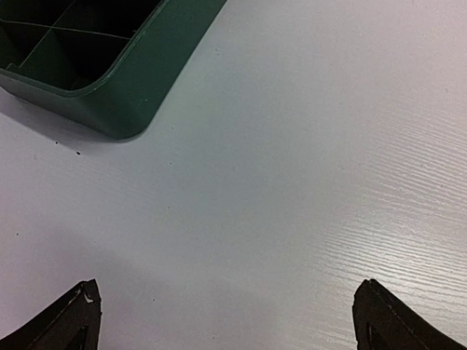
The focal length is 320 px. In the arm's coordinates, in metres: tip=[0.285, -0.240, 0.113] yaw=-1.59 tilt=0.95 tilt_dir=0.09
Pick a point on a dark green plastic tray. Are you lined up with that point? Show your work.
Dark green plastic tray: pixel (99, 60)
Spot straight below the gripper: (253, 301)
Gap right in the image: about -0.126 m
Gap up in the image: about 0.190 m
Image right, in the arm's axes = (cos(yaw), sin(yaw)) = (cos(-1.59), sin(-1.59)) = (-0.019, -1.000)
Image up, in the arm's axes = (-sin(yaw), cos(yaw)) = (1.000, -0.019)
Move = gap right * image right + gap up * image up = -0.126 * (-0.019, -1.000) + 0.190 * (1.000, -0.019) = (0.192, 0.122) m
Goal = tip + move = (0.285, -0.240) + (0.192, 0.122) = (0.477, -0.118) m
Distance to move = sqrt(0.192^2 + 0.122^2) = 0.227 m
Lined up (within 0.02 m)? 0.227 >= 0.02, so no
